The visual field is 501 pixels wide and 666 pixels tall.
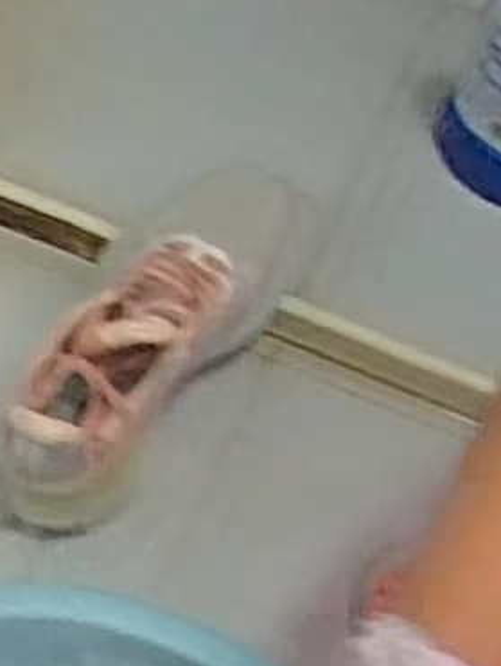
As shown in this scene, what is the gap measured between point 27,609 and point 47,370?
0.153 metres

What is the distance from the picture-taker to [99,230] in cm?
72.8

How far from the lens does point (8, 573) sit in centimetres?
62.6

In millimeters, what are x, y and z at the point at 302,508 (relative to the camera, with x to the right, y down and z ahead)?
(30, 103, 666)

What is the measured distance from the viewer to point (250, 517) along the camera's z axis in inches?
26.04

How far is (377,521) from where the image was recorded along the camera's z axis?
662 mm

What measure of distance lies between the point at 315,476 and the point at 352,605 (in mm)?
79

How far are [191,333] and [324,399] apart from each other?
133 millimetres

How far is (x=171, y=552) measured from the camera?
0.646 m

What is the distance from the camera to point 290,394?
27.69 inches

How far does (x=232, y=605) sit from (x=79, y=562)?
90mm

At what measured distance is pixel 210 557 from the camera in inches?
25.53

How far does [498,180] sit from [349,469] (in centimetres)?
25.2

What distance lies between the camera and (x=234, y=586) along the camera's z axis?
64.4 centimetres

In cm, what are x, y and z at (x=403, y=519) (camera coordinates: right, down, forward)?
(8.7, 10.8, 66.2)

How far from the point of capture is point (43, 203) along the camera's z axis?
0.730m

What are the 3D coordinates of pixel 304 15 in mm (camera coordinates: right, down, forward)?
(45, -271, 976)

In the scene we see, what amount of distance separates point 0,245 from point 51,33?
0.844 ft
